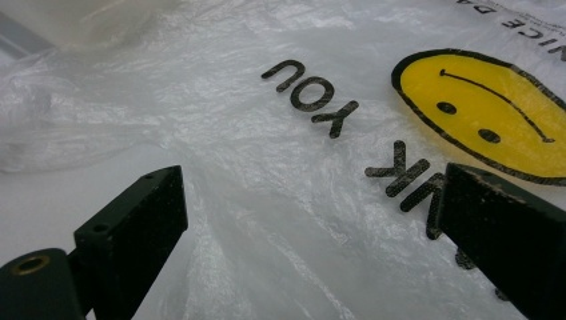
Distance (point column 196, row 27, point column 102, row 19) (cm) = 6.7
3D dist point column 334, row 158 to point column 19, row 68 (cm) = 25.1
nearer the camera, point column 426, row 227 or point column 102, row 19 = point column 426, row 227
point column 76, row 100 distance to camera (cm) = 20.1
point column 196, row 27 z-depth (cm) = 23.7
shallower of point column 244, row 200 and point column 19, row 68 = point column 244, row 200
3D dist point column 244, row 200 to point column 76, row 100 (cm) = 14.7
